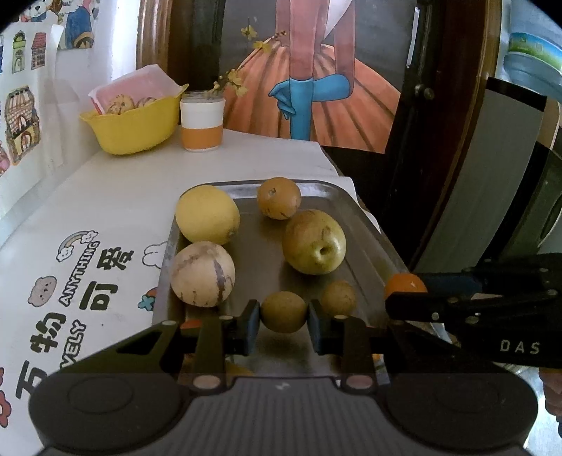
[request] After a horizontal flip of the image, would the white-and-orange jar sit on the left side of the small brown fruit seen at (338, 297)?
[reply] no
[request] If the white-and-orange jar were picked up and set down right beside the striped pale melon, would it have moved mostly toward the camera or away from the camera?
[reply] toward the camera
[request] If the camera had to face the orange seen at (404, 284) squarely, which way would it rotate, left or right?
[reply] right
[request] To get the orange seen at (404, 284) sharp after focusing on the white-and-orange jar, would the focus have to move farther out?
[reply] no
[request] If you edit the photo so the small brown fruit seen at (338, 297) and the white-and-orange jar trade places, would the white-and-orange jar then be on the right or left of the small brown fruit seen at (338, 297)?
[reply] right
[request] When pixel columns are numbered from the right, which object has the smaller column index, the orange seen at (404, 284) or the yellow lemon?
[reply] the orange
